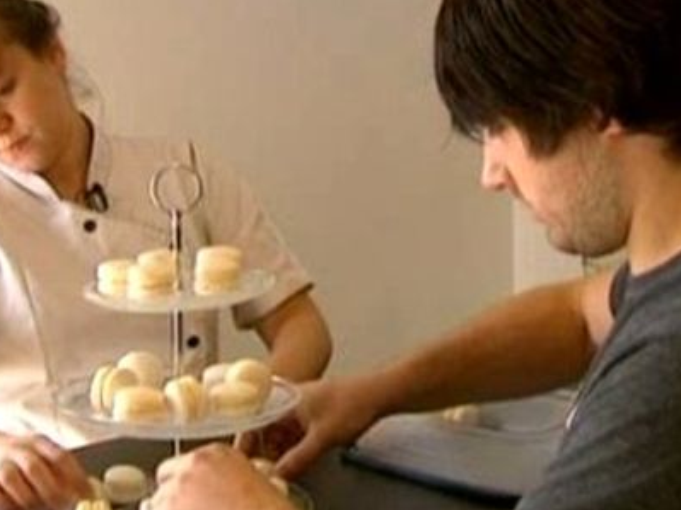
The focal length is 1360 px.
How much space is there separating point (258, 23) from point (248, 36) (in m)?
0.04

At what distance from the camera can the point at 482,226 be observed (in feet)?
10.6

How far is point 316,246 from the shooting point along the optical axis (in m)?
2.83

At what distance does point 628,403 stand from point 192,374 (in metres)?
0.73

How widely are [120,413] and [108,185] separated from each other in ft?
2.48

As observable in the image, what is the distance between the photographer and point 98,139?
1.92 m

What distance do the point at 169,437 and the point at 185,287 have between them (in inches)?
6.9

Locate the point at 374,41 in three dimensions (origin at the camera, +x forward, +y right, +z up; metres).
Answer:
(2.89, 0.07, 0.45)

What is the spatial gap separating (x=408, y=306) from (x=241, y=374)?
1813mm

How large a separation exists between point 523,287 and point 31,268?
1760mm

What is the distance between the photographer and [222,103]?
2.62 metres

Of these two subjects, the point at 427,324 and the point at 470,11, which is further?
the point at 427,324

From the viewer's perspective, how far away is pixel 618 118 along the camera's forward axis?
849 mm

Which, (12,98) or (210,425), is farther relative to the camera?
(12,98)

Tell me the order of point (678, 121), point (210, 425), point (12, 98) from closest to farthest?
1. point (678, 121)
2. point (210, 425)
3. point (12, 98)

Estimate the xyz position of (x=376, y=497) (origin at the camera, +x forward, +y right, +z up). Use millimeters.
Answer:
(1262, 33, -223)

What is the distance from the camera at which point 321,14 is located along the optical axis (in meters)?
2.78

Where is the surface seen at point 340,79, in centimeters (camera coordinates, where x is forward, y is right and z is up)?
(283, 0, 37)

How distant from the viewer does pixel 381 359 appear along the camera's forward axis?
3006 mm

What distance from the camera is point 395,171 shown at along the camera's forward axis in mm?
2975

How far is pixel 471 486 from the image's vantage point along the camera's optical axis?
4.11ft

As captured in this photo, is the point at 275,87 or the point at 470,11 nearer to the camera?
the point at 470,11

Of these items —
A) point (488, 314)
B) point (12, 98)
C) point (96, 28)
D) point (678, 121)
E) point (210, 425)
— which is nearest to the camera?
point (678, 121)
